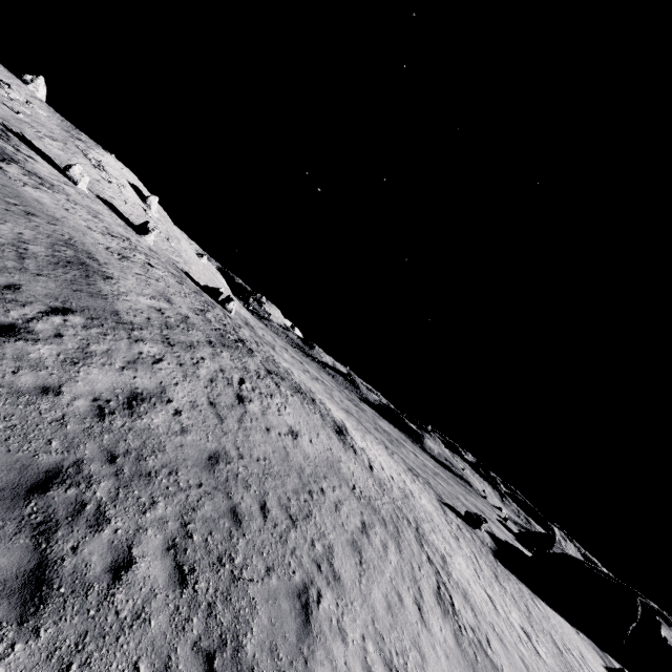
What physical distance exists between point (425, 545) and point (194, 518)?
1451cm

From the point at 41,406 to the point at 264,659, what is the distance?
253 inches

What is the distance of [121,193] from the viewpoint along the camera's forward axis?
52.2 metres

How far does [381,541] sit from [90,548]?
35.3 ft

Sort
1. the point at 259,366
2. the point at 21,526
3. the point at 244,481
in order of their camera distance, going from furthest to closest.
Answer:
the point at 259,366 → the point at 244,481 → the point at 21,526

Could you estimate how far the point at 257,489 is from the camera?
970 centimetres

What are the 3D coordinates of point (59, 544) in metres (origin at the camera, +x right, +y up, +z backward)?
(-4.19, -3.15, -5.09)

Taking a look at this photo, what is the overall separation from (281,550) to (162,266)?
28.3 m

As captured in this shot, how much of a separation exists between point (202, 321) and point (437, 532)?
1996cm

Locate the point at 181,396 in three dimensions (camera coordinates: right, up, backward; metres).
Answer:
(-4.98, -1.94, -10.81)

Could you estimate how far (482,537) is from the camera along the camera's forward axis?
33688 millimetres

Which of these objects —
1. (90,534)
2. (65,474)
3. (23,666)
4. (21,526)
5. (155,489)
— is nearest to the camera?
(23,666)

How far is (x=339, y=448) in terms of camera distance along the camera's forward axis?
19375mm

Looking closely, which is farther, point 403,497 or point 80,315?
point 403,497

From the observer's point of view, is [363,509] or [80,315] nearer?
[80,315]

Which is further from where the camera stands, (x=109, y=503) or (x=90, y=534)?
(x=109, y=503)

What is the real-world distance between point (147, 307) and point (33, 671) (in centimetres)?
1372

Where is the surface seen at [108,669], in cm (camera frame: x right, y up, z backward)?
(-292, -428, -431)

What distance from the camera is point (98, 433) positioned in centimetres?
734

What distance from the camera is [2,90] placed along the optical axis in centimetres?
4134

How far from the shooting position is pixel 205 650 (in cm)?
528

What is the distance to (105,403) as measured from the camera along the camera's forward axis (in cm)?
819

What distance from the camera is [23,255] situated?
1098 centimetres
